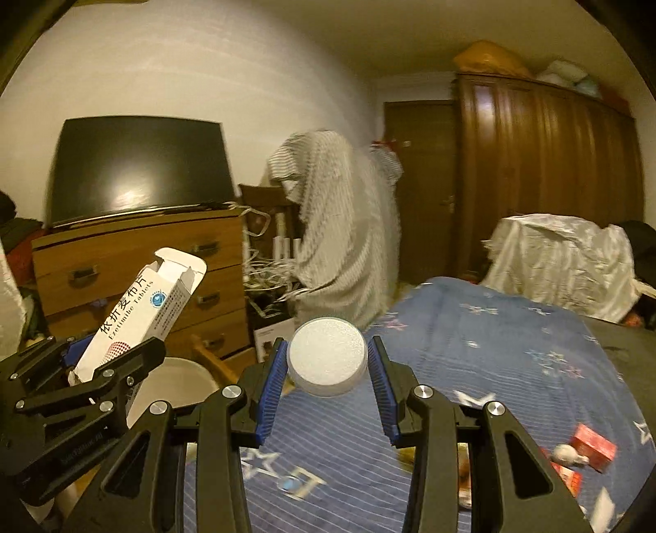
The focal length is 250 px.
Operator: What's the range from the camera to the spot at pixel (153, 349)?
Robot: roughly 0.127 m
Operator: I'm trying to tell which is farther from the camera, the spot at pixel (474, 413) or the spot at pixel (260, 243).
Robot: the spot at pixel (260, 243)
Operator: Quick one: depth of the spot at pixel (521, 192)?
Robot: roughly 1.471 m
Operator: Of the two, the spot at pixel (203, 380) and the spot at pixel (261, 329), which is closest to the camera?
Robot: the spot at pixel (203, 380)
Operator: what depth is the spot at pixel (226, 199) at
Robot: roughly 1.082 m
